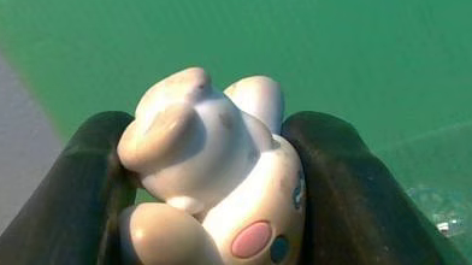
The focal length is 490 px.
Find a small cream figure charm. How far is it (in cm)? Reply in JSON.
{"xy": [204, 146], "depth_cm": 7.5}
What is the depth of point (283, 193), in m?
0.076
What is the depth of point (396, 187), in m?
0.070
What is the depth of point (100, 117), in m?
0.096
